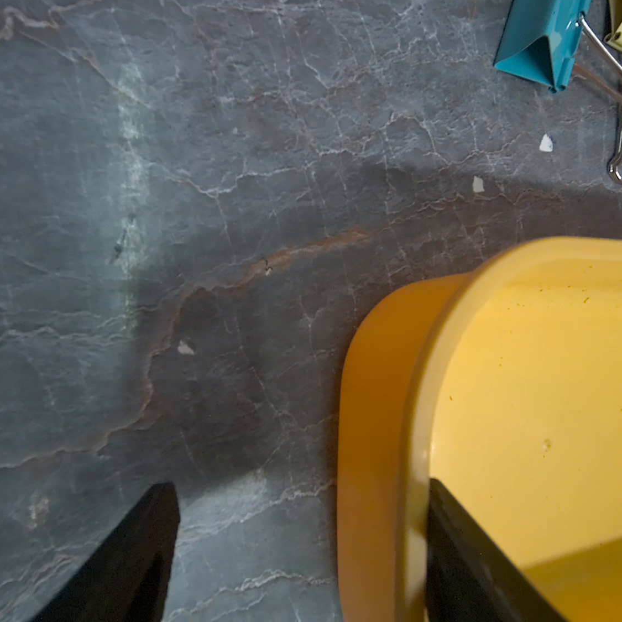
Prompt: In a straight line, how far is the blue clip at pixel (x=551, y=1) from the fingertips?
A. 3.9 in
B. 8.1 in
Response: B

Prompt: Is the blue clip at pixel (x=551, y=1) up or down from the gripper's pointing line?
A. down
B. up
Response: B

